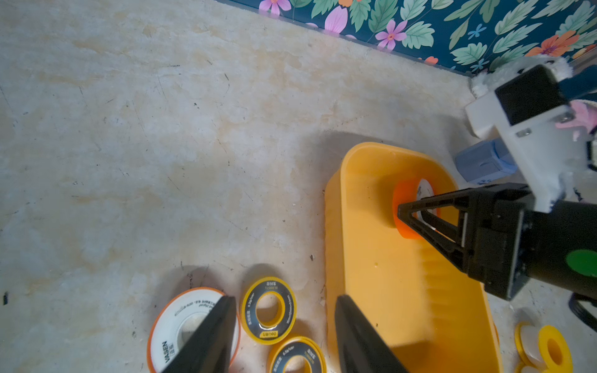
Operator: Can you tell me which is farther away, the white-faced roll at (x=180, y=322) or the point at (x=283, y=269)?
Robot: The point at (x=283, y=269), by depth.
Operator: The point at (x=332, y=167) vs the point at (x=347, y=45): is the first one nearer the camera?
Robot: yes
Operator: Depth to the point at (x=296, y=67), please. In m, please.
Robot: The depth is 0.333 m.
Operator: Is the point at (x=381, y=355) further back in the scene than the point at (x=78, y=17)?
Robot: no
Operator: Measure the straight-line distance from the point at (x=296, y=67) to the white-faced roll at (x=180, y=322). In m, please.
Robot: Roughly 0.343 m in a straight line.
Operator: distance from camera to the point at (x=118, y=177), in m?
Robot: Around 0.213 m.
